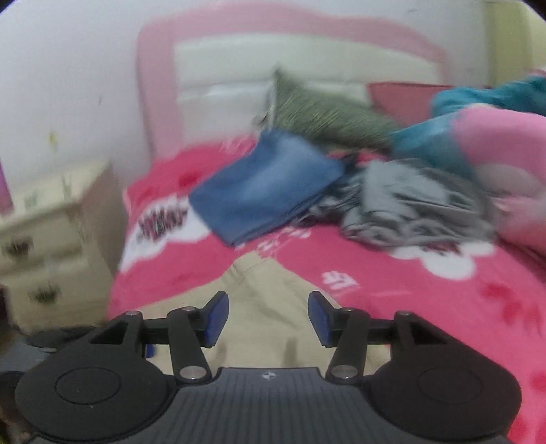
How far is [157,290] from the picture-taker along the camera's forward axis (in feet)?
1.008

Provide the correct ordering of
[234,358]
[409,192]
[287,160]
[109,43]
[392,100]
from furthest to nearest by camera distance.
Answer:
[392,100], [109,43], [287,160], [409,192], [234,358]

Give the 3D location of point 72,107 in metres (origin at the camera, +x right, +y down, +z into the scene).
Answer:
(-0.716, -0.428, 0.663)

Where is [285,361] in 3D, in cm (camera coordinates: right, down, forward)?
(1.1, 11.5, 19.4)

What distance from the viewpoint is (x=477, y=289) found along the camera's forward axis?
0.915 feet

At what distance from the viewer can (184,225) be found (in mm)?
442

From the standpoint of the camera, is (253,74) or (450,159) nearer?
(450,159)

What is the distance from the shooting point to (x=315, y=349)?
0.195 meters

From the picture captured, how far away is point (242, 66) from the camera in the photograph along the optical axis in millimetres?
758

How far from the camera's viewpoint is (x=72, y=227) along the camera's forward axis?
1.684ft

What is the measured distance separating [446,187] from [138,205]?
0.637m

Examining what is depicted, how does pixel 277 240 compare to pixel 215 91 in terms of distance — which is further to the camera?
pixel 215 91

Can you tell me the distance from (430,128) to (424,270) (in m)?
0.326

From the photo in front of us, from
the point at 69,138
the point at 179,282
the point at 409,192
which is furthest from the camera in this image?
the point at 69,138

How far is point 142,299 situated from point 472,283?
46.3cm

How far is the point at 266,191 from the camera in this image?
1.448 ft

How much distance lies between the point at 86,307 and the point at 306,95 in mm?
905

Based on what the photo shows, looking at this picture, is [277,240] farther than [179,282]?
Yes

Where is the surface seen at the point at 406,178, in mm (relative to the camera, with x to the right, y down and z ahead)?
(237, -80, 415)

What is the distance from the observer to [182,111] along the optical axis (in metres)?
0.762

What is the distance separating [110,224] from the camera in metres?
0.680

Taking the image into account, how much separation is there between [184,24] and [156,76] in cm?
20.9

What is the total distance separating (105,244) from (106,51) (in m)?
0.671
